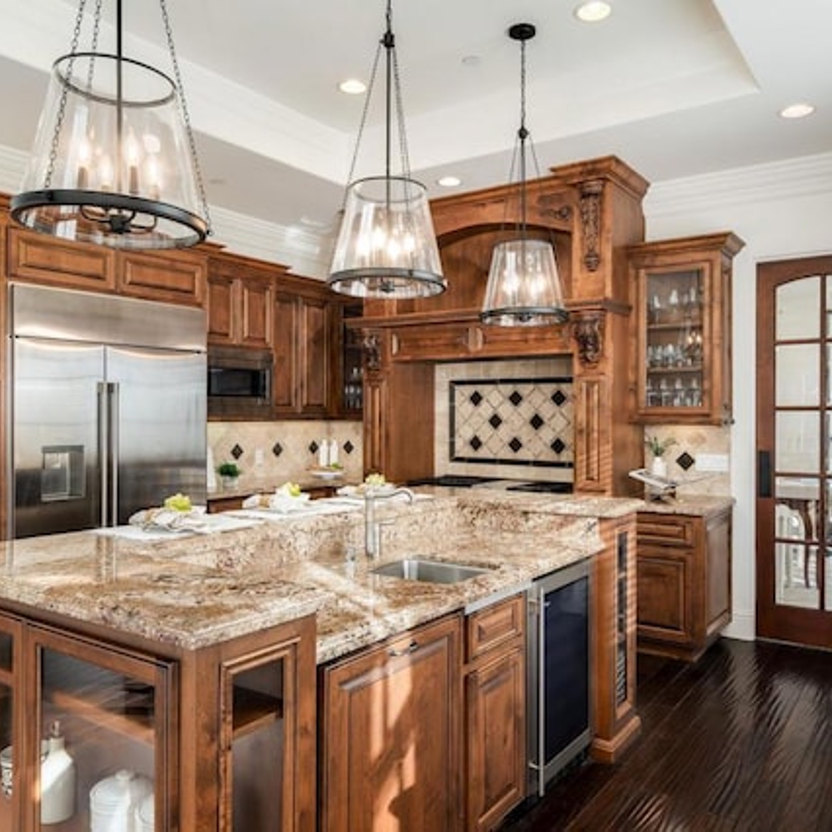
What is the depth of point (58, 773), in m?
1.72
